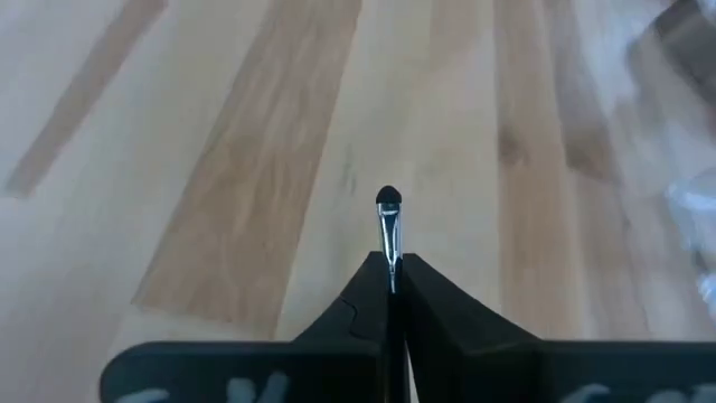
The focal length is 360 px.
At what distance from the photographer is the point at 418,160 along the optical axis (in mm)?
168

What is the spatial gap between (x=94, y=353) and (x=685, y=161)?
317mm

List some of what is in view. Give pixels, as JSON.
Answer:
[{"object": "slim makeup brush", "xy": [388, 230]}]

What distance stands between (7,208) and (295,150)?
9.6cm

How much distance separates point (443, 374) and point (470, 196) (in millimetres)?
114

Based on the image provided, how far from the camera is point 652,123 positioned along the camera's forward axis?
0.237m

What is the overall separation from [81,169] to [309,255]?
0.085 meters

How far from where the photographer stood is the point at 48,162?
0.123 metres

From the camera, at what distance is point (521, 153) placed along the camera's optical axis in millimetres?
190

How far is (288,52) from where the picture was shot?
17.5cm

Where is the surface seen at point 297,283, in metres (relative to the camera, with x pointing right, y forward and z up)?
(-0.022, 0.129, -0.029)

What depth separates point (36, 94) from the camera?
132mm

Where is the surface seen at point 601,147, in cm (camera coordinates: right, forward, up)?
(14.2, 21.1, 3.2)

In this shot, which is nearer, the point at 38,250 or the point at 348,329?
the point at 348,329

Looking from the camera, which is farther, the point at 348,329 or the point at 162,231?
the point at 162,231

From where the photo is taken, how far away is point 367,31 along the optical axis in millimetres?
197

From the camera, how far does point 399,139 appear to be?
17.1 centimetres
